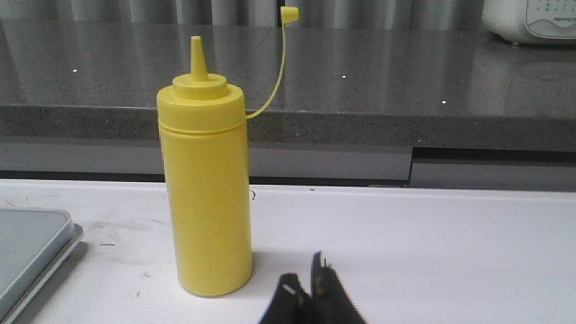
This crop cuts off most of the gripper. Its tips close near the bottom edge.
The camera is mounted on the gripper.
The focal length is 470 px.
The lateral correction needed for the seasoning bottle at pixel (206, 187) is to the left.
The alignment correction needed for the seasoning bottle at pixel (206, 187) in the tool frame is 7.1cm to the left and 4.9cm down.
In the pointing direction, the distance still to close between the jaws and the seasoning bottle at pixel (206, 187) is 20.7cm.
